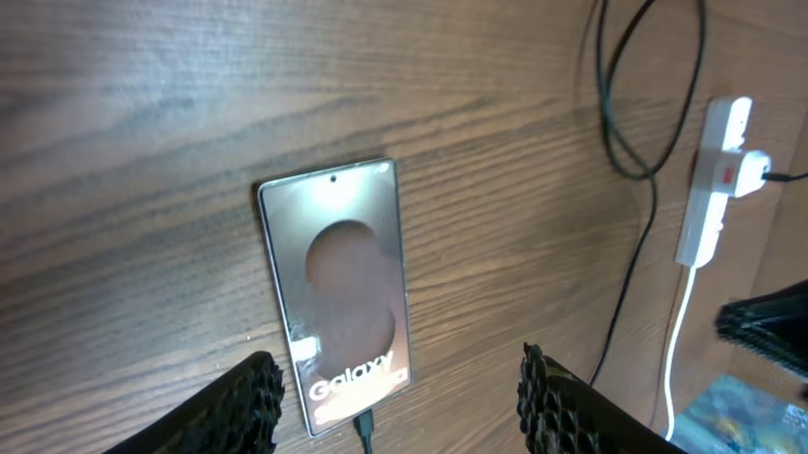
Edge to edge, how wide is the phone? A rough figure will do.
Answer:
~0.08 m.
